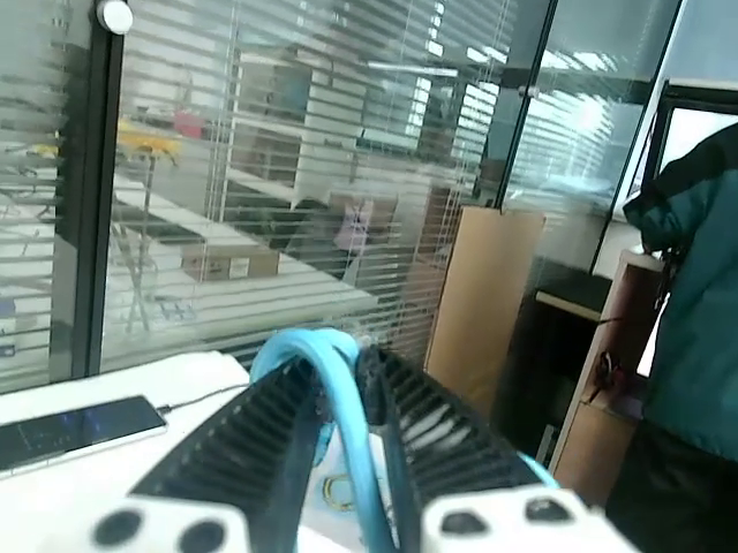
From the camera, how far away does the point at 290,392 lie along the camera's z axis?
0.112 metres

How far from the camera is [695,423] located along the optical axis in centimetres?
93.3

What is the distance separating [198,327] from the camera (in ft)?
2.776

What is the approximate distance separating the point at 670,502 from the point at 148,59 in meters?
1.148

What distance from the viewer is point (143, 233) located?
2.417 feet

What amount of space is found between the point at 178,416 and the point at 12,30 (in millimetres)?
470

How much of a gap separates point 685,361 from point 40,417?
3.290 feet

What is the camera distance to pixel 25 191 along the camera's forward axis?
62.2 cm

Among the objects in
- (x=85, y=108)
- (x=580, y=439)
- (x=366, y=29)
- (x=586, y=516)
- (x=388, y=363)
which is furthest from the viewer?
(x=580, y=439)

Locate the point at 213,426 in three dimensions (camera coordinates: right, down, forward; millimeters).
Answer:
(-32, 28, 99)

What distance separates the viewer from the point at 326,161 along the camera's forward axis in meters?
0.916

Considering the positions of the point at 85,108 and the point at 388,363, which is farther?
the point at 85,108

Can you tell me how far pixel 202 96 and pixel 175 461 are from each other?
732 mm

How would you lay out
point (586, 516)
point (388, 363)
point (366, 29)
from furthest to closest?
point (366, 29)
point (388, 363)
point (586, 516)

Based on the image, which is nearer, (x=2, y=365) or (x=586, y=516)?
(x=586, y=516)

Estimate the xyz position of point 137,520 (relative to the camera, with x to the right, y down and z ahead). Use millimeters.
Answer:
(-35, 35, 75)

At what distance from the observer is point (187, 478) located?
86mm

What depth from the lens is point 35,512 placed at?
1.474ft

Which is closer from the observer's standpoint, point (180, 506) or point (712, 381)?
point (180, 506)

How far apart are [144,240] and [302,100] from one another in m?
0.326

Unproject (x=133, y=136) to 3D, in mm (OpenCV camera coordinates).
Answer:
(-327, -185, 686)

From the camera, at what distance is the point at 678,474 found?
3.197 feet

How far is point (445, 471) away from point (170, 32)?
74.1 cm
